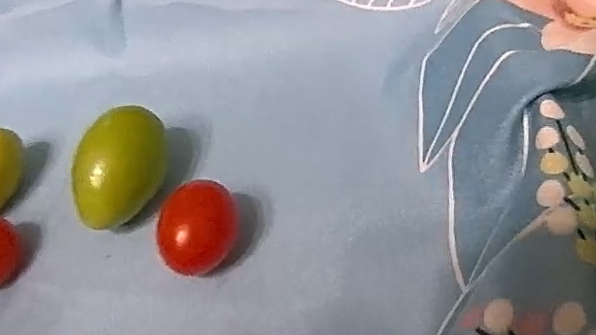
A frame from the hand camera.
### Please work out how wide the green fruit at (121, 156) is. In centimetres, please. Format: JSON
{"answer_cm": 3.3}

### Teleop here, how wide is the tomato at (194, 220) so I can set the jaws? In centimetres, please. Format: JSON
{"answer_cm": 2.4}

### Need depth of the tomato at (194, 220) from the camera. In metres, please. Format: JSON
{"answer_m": 0.161}

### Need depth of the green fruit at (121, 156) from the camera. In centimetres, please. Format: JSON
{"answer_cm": 17.8}

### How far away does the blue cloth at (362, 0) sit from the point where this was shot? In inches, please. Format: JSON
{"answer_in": 8.1}

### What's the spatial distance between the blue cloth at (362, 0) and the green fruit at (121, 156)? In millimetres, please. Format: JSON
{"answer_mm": 120}

